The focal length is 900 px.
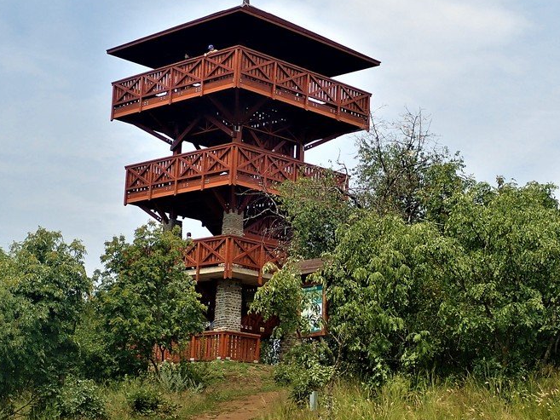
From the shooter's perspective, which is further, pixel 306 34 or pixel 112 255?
pixel 306 34

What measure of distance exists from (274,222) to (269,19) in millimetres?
7265

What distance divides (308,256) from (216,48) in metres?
10.7

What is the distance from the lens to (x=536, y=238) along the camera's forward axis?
15993 millimetres

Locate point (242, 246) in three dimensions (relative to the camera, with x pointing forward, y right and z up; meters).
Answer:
(30.26, -1.25, -1.23)

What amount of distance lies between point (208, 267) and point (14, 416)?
10154mm

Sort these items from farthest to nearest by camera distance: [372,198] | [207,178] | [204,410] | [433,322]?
[207,178] → [372,198] → [204,410] → [433,322]

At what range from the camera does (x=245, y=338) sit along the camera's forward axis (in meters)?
29.5

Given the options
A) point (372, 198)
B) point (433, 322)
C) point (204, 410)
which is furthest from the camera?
point (372, 198)

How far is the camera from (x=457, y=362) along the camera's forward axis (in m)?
17.1

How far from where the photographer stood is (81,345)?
75.7 feet

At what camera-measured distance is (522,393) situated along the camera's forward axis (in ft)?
49.1

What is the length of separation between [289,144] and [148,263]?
40.9ft

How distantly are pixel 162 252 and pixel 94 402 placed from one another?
4925 millimetres

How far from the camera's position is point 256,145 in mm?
33691

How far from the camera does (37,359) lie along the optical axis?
20.5 m

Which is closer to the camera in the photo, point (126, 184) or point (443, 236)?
point (443, 236)

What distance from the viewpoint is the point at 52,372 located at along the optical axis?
20933 mm

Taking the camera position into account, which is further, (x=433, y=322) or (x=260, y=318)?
(x=260, y=318)

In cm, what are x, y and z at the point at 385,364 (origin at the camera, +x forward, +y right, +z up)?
(1721, 202, -295)

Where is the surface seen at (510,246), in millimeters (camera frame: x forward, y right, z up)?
(16365, 4203, -669)

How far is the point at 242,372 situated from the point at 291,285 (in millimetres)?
9168

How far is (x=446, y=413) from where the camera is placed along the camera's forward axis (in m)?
14.6
